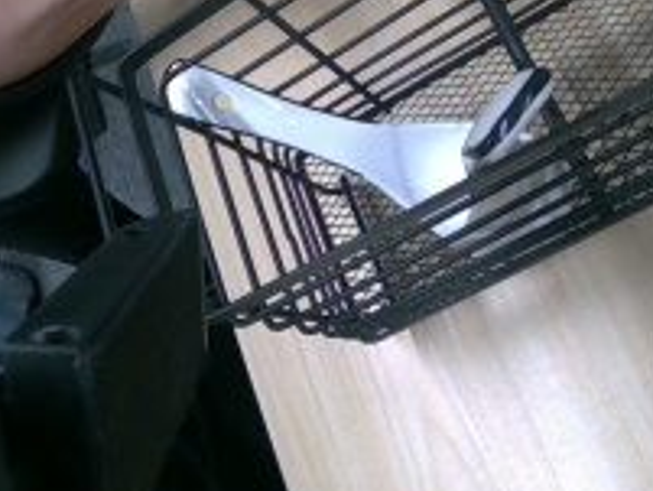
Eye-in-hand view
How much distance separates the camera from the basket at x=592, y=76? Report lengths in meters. 0.262m
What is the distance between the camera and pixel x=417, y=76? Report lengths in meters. 0.293m
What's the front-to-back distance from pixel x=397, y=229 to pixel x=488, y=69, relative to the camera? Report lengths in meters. 0.131m
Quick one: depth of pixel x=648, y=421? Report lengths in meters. 0.237m
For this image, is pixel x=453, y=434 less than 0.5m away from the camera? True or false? true
